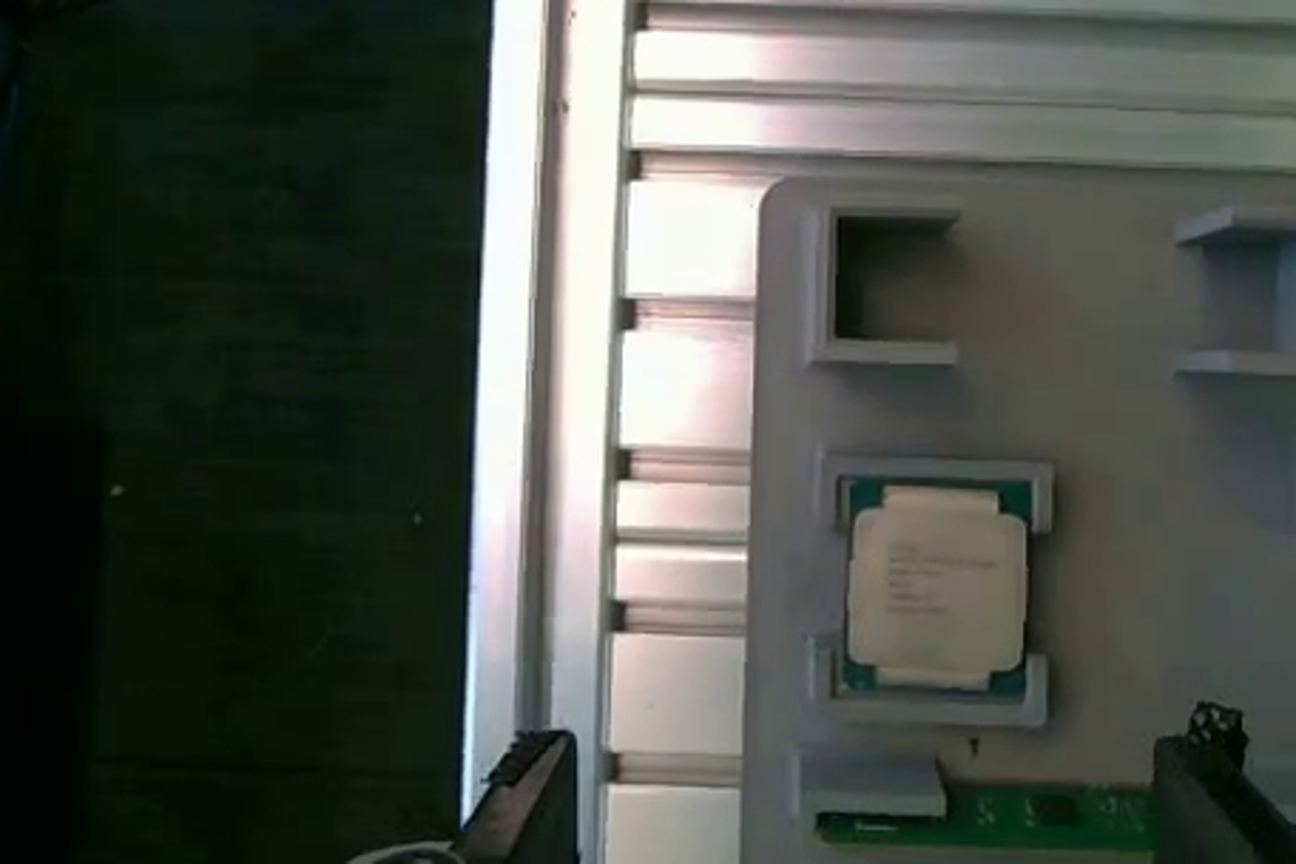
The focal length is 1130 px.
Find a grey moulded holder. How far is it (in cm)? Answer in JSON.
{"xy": [1288, 271], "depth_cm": 28.3}
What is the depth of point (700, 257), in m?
0.300
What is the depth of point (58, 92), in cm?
115.5
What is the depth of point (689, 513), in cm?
29.8
